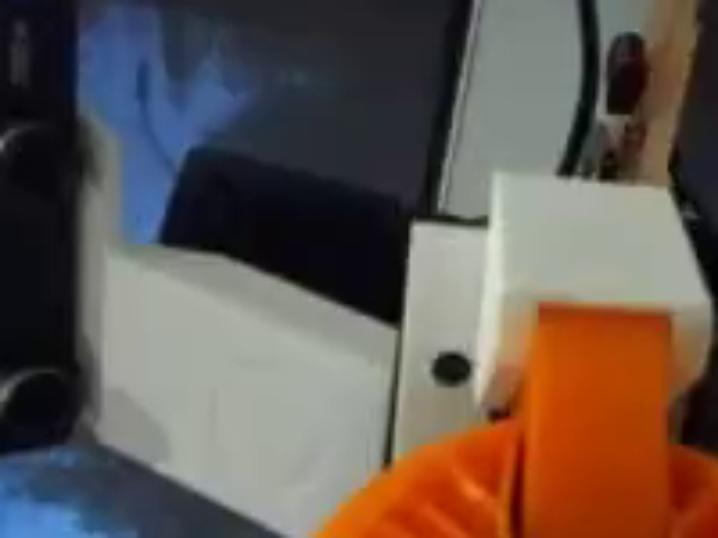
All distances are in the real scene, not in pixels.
direct distance point (26, 249)–point (371, 285): 88 millimeters
camera-to-point (242, 127) distance: 2656 millimeters
closer to camera (point (371, 285) vs point (235, 313)): point (235, 313)
closer to viewer point (655, 109) vs point (12, 23): point (12, 23)
point (26, 249) distance from viewpoint: 330 millimeters
point (655, 109) distance from point (12, 23): 1553 millimeters
sensor-to-point (227, 220) distance: 365 millimeters
